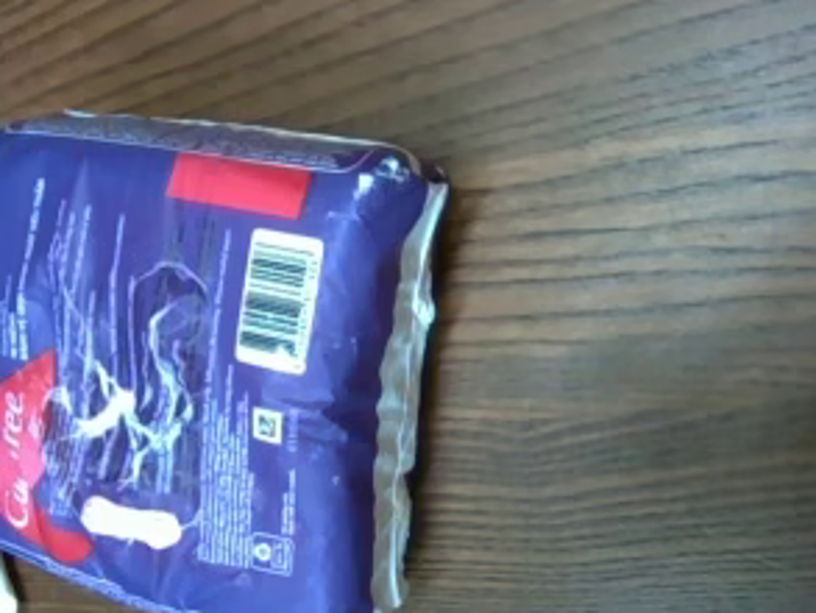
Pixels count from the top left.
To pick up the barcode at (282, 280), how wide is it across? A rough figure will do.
18 mm

